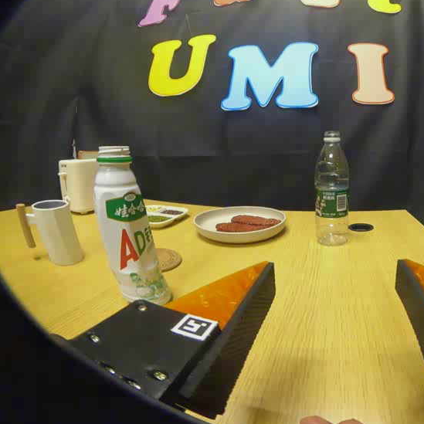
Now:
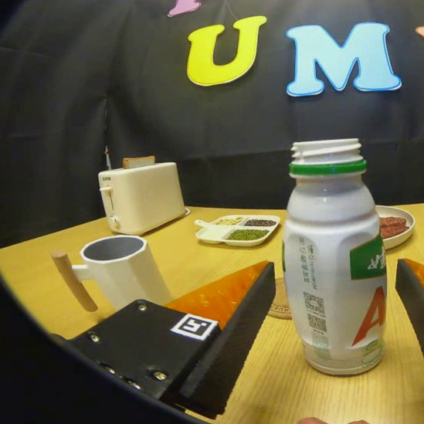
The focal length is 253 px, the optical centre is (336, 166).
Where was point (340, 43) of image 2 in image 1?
[271, 63]
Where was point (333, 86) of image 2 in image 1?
[258, 102]
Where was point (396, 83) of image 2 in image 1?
[313, 101]
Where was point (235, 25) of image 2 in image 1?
[190, 41]
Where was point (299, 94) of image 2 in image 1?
[230, 109]
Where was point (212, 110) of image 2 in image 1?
[163, 117]
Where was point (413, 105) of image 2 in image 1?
[331, 121]
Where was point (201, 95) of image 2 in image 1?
[156, 102]
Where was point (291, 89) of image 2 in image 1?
[224, 104]
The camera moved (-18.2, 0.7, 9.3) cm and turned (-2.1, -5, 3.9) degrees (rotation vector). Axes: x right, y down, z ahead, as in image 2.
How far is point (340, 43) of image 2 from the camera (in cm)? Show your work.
In image 1: (271, 63)
Lens distortion: too large to triangulate
Estimated depth ≈ 65.3 cm
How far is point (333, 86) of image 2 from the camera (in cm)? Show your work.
In image 1: (258, 102)
Lens distortion: too large to triangulate
Estimated depth ≈ 66.1 cm
